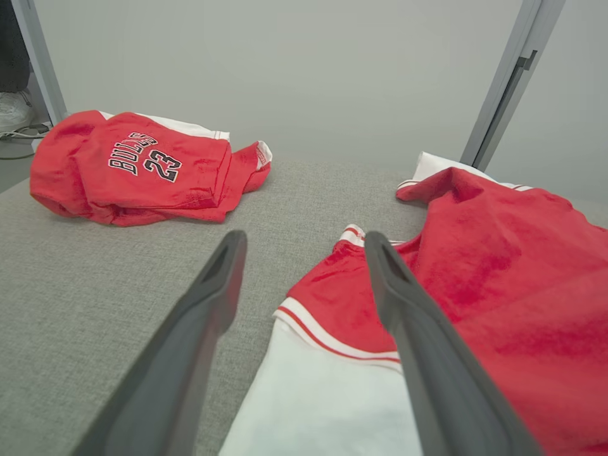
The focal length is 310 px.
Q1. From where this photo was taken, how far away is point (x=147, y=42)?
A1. Looks like 66.2 centimetres.

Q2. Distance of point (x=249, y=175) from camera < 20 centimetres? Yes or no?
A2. No

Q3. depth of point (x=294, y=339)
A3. 18.1 centimetres from the camera.

